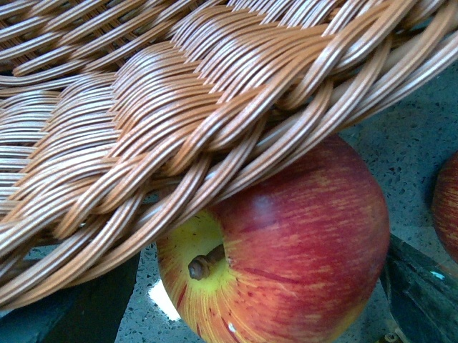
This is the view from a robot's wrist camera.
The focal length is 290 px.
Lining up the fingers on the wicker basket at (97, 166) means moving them three centimetres to the left and four centimetres up.
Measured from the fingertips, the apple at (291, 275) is four centimetres away.
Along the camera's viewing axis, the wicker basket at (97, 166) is five centimetres out.
